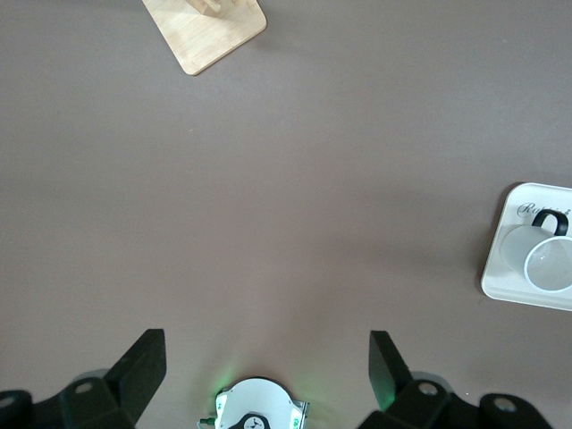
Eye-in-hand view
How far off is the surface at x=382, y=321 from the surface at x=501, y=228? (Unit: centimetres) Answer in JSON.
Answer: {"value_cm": 27.7}
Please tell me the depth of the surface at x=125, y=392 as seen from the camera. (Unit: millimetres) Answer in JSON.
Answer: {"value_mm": 117}
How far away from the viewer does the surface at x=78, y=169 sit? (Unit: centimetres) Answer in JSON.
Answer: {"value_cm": 64.6}
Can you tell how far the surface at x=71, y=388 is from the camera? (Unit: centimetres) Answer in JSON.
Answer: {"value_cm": 10.4}
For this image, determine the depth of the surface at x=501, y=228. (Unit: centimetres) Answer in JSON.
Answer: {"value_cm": 61.3}
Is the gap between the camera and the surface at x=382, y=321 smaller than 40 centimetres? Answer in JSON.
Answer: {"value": false}
